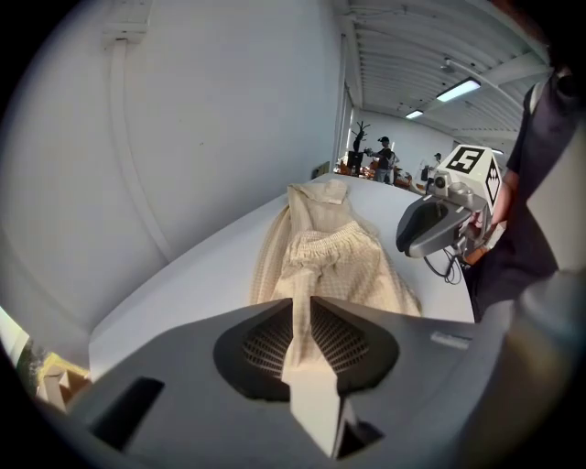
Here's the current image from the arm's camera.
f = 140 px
<question>The spot at pixel [368, 190] is it farther from camera than the spot at pixel [178, 219]?</question>
<answer>yep</answer>
<question>What distance separates the spot at pixel [330, 318] from the camera (cm)? A rough figure will do.</question>
<answer>Its depth is about 8 cm.</answer>
<question>Looking at this photo, what's the depth of the spot at pixel [323, 204] (cm)? A rough figure will do.</question>
<answer>It's 43 cm away.</answer>
